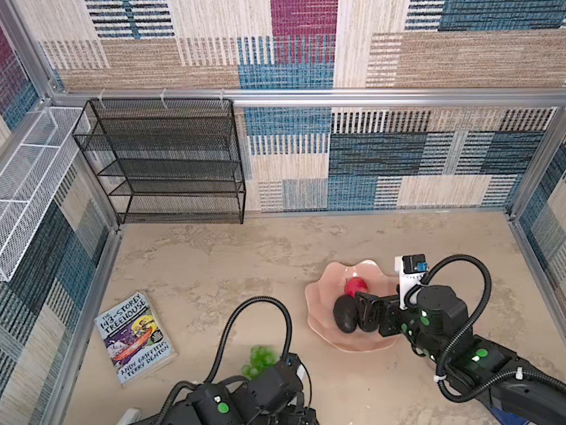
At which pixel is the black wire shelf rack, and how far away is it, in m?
(159, 161), 1.129 m
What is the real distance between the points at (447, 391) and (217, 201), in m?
0.855
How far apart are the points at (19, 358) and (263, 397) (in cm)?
57.6
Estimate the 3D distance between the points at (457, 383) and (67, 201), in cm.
97.2
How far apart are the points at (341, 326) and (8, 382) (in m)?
0.682
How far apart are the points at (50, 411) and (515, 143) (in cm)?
130.4
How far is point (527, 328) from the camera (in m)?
0.991
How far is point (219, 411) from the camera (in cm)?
56.1
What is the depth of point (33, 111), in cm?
90.8
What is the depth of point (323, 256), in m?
1.138
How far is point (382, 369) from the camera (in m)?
0.926
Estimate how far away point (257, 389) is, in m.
0.606
